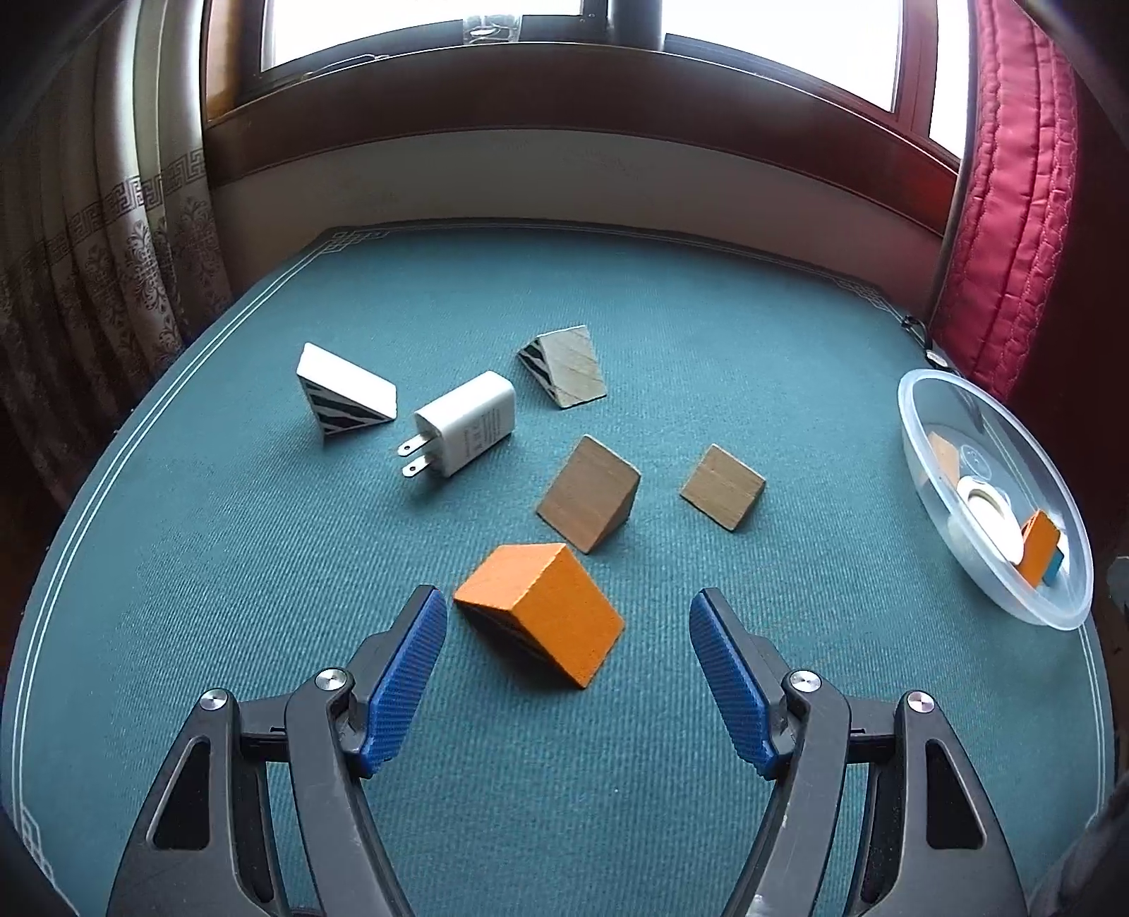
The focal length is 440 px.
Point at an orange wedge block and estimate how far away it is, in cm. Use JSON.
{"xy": [544, 607], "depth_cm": 12.9}
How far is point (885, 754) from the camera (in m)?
0.06
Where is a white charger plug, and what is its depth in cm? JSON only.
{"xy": [466, 424], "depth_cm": 17.8}
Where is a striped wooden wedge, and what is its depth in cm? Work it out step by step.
Position in the image: (565, 367)
Edges: (550, 332), (571, 407)
Size in the image = √((571 − 550)² + (407 − 332)²) = 78 px
Real size ≈ 4.3 cm
Depth = focal length × real size ÷ size in the image = 440 × 4.3 ÷ 78 = 24.3 cm
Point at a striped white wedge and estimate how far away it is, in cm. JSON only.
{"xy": [346, 392], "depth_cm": 19.4}
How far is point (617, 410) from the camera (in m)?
0.23
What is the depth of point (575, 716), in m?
0.13
